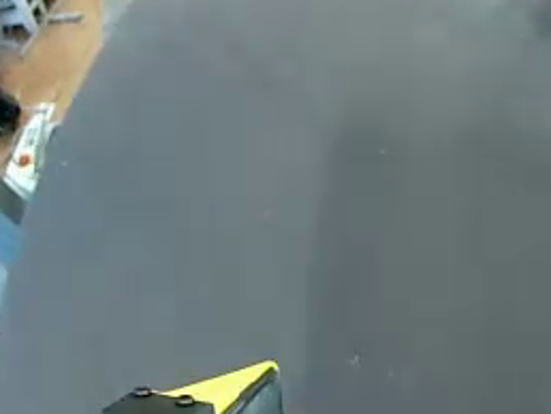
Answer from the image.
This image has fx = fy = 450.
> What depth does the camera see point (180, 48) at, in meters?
Approx. 0.494 m.
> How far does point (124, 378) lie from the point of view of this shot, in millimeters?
Approx. 340 mm.
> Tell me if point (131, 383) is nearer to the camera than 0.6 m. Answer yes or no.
Yes.
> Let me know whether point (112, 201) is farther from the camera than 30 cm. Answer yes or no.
Yes.
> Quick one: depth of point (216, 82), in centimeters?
Approx. 46.2 cm.
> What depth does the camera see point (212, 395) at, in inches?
Approx. 3.6 in.
